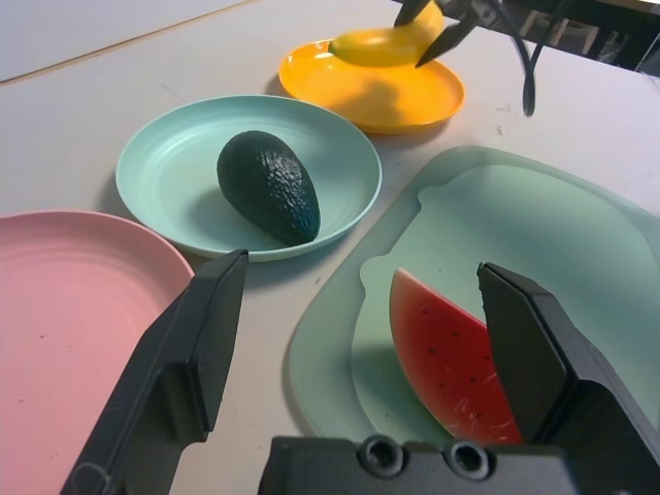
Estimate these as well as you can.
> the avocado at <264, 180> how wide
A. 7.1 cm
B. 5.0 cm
B
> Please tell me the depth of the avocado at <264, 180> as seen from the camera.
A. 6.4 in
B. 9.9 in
B
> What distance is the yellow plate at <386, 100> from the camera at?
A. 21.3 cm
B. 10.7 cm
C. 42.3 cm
C
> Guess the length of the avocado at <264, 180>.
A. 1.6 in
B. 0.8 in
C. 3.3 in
C
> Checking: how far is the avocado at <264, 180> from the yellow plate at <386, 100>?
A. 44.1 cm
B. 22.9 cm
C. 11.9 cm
B
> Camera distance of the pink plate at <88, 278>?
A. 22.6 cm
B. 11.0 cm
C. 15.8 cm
A
